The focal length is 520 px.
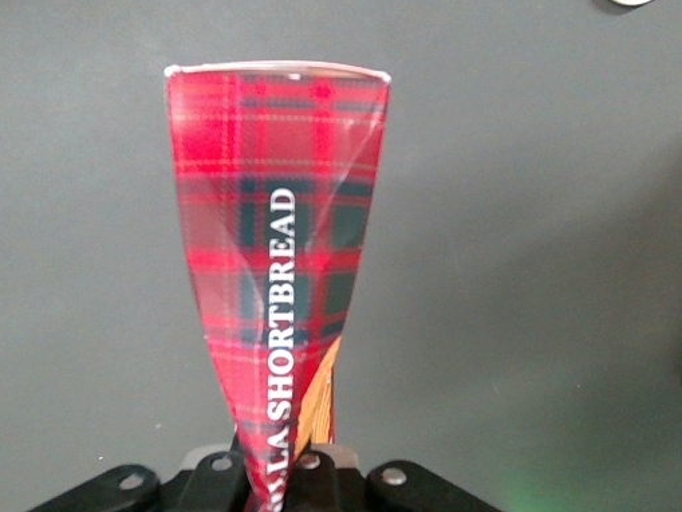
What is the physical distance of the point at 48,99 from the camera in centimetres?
49.9

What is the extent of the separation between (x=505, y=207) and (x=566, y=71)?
0.476 feet

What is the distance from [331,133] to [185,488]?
7.8cm

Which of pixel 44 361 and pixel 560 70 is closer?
pixel 560 70

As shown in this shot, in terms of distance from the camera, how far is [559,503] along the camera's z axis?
65.7 cm

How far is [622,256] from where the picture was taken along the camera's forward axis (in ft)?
1.908

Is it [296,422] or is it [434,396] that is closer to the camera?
[296,422]

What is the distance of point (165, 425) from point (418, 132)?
1.431 feet

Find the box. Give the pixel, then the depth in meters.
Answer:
(275, 272), 0.092 meters

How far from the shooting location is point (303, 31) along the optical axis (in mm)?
501

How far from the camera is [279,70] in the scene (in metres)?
0.092

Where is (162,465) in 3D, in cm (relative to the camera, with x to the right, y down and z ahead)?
(-21.4, 25.1, 61.1)

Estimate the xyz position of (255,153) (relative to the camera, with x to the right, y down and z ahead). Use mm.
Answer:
(-15, -18, 90)

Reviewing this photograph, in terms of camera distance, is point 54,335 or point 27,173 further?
point 54,335

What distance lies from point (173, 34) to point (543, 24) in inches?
14.23

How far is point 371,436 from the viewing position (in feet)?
2.027

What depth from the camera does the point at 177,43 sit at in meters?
0.495

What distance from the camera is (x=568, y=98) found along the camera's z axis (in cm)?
53.5
